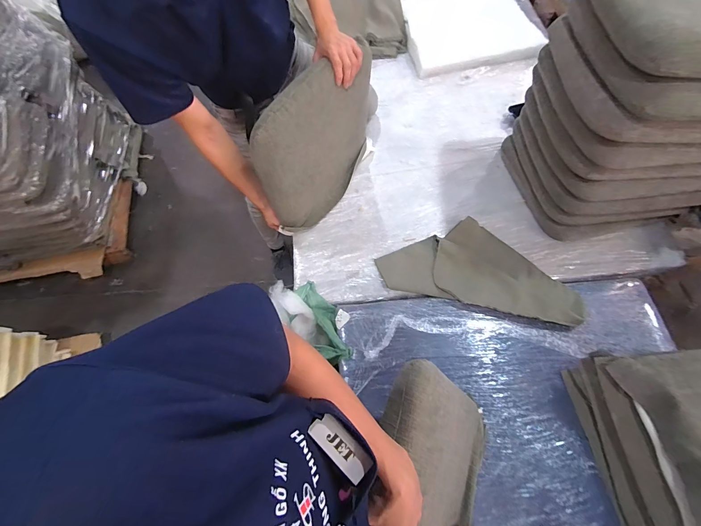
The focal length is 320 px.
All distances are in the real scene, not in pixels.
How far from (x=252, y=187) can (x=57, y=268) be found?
1.243 m

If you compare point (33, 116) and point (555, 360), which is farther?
point (33, 116)

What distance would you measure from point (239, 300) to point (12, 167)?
1.349m

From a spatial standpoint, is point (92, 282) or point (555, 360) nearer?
point (555, 360)

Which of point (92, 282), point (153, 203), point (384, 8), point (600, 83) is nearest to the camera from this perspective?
point (600, 83)

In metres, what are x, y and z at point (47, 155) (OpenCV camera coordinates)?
(-1.195, -0.425, 1.241)

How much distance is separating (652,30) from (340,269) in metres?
0.801

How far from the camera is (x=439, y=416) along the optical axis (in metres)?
0.553

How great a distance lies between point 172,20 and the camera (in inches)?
21.25

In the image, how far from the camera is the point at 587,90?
690 mm

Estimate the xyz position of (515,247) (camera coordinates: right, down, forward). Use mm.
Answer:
(512, -49, 978)

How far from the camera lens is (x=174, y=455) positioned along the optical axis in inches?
5.30

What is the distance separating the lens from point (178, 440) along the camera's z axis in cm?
13.7

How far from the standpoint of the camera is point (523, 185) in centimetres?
103.4

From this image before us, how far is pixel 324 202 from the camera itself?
104.7 centimetres

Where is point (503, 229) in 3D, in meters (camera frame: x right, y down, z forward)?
(0.488, -0.106, 1.006)

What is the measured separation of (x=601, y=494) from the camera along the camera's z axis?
2.381ft

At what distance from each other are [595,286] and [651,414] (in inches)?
14.80

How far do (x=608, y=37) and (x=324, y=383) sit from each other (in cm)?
84.6

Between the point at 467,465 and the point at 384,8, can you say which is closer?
the point at 467,465

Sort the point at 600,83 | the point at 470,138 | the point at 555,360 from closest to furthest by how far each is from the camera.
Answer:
the point at 600,83 < the point at 555,360 < the point at 470,138

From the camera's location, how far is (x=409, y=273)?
0.934 m

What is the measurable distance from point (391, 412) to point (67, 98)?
72.58 inches
